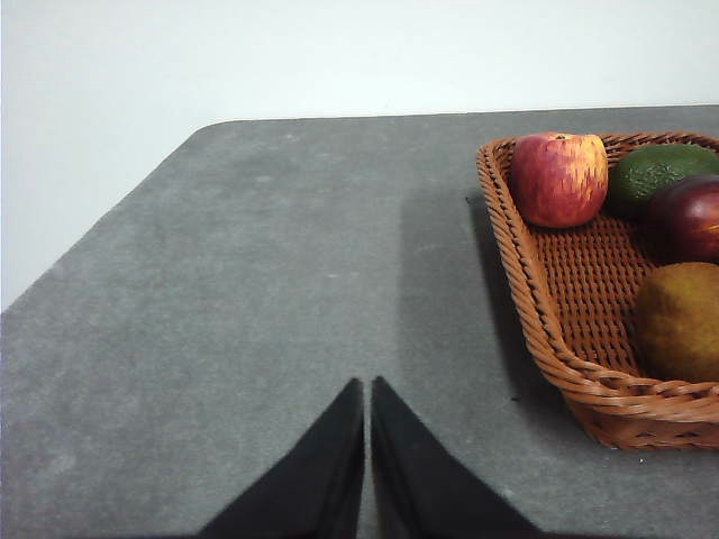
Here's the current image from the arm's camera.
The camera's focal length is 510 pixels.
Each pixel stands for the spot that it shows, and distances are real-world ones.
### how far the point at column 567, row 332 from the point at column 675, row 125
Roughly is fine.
approx. 18 inches

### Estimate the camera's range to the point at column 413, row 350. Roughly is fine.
approx. 12 inches

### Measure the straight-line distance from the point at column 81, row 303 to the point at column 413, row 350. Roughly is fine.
approx. 9 inches

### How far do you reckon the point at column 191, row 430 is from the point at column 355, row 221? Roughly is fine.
approx. 9 inches

